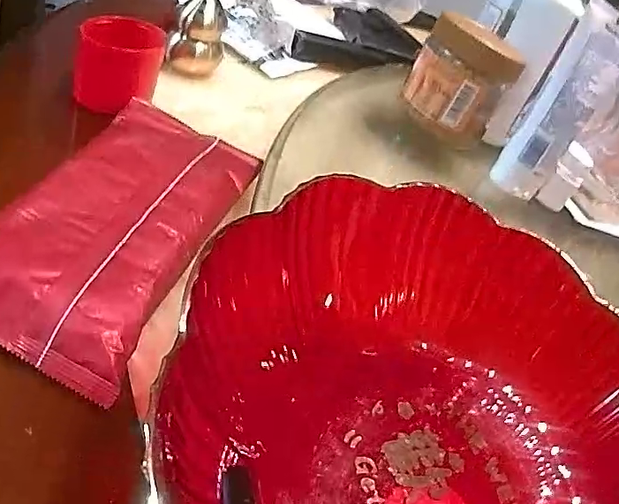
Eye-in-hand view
(1) What's the difference between how far the red packet at pixel <94, 255> is and how far the lettered plate at pixel <447, 441> is from the camera in cm?
Solution: 2.7 cm.
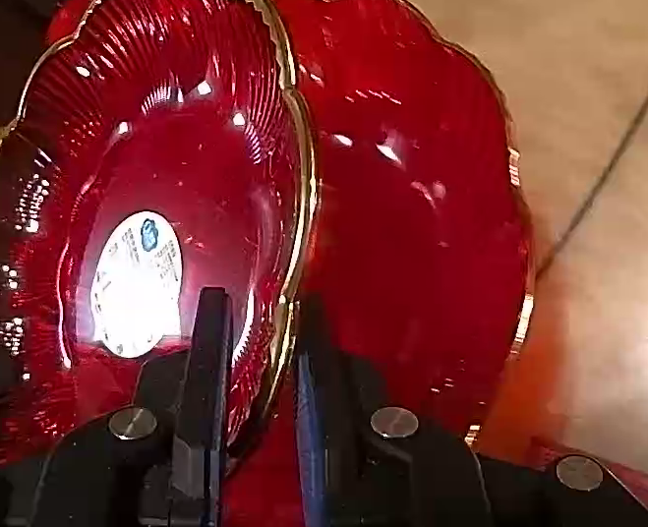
(2) What's the difference between how far the red plates at pixel <410, 150> is and how far the surface at <211, 393> is from the camera?
Options: 26.4 cm | 6.3 cm | 12.9 cm
Solution: 6.3 cm
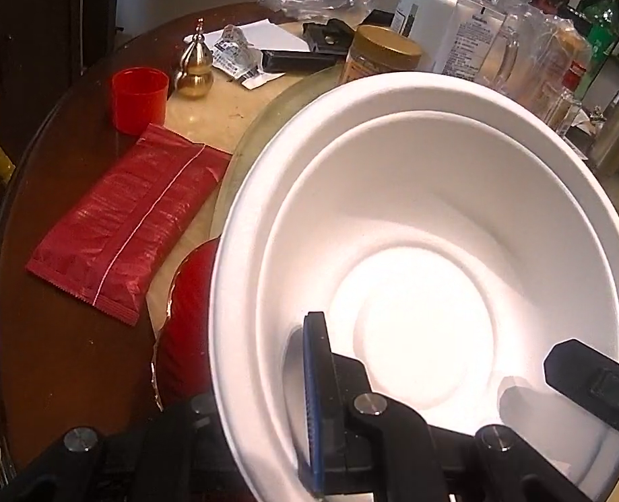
(3) What's the difference between how far the small brass gourd at pixel <195, 68> is and how far the red foil packet at pixel <131, 224> is from the camera?
Options: 11.4 cm | 2.4 cm | 5.2 cm | 25.2 cm
Solution: 11.4 cm
